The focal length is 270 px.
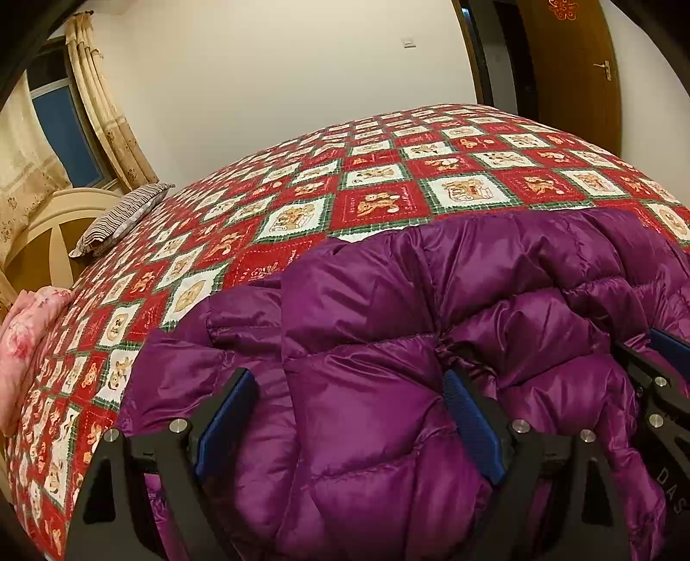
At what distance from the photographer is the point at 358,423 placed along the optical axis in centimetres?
8.3

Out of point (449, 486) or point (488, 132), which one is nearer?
point (449, 486)

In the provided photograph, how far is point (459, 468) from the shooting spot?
0.066m

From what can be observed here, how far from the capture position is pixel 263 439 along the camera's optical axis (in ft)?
0.318

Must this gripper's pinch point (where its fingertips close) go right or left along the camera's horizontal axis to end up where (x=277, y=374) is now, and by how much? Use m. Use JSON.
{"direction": "left", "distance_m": 0.033}

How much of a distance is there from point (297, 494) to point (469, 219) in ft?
0.471

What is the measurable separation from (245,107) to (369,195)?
1832 mm

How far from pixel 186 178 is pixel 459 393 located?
2.337 meters

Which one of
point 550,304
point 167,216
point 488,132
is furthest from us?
point 167,216

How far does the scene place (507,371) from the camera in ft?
0.294

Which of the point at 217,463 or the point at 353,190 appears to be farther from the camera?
the point at 353,190

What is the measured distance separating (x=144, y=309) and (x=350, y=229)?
28.9 cm

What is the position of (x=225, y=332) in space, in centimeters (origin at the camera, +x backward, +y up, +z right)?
(-14.1, -2.0, -7.0)

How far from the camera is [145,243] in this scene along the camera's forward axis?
53.3 cm

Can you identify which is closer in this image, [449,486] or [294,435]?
[449,486]

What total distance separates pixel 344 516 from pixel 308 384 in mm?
54

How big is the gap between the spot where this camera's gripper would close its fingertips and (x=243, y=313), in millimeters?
66

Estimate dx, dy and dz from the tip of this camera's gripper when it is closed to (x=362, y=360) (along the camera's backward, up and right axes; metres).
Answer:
(0.028, 0.010, 0.006)

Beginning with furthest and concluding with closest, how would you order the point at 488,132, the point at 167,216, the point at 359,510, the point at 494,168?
the point at 167,216 > the point at 488,132 > the point at 494,168 > the point at 359,510

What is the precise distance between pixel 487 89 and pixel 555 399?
3979 mm

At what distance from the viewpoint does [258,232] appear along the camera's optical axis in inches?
11.44

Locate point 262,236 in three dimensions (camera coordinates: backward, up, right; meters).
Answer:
(-0.272, 0.066, -0.092)

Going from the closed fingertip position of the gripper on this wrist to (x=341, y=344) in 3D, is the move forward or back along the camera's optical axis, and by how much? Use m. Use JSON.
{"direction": "back", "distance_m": 0.022}

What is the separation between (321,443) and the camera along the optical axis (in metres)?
0.082

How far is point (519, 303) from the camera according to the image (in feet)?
0.297

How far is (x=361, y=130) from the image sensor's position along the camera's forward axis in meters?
0.661

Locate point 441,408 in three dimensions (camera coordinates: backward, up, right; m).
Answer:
(-0.092, -0.043, 0.036)
